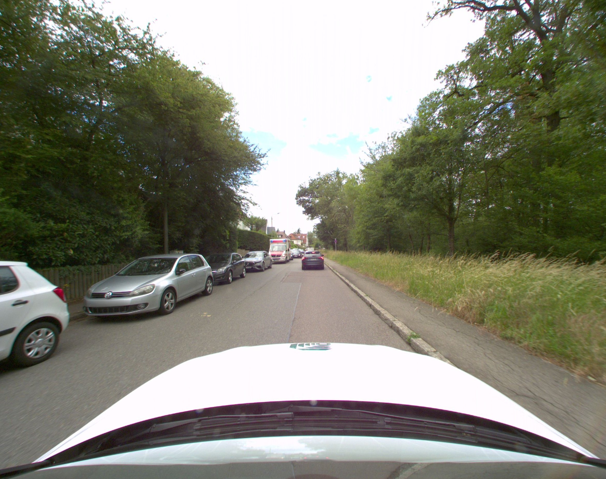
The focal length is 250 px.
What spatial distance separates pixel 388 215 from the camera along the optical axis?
83.8ft

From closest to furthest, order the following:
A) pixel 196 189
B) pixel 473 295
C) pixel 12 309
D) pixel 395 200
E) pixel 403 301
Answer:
pixel 12 309, pixel 473 295, pixel 403 301, pixel 196 189, pixel 395 200

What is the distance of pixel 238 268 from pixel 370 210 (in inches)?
662

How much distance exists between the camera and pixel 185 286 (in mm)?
6976

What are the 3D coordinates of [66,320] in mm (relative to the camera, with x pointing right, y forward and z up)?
(-3740, 3995, -1274)

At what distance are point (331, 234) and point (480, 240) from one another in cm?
4586

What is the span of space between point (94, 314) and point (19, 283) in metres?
2.34

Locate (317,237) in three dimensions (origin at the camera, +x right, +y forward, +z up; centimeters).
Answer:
(345, 5787, 36)

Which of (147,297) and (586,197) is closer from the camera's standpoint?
(147,297)

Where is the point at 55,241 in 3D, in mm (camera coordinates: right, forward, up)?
(-8127, 8394, -66)

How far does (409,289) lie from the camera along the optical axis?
7819mm

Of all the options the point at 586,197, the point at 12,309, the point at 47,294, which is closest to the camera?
the point at 12,309

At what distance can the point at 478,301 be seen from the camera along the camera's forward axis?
4794 mm

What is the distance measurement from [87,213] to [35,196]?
1289 millimetres

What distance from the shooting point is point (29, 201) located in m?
7.01

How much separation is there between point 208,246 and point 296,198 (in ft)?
142

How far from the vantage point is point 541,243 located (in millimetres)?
9123

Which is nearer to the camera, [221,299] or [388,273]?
[221,299]

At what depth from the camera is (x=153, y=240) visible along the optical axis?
11873 millimetres

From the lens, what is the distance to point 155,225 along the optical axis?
1234 cm

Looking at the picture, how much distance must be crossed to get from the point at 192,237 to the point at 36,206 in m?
8.66

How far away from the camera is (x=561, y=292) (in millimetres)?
5064

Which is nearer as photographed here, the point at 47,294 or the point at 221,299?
the point at 47,294
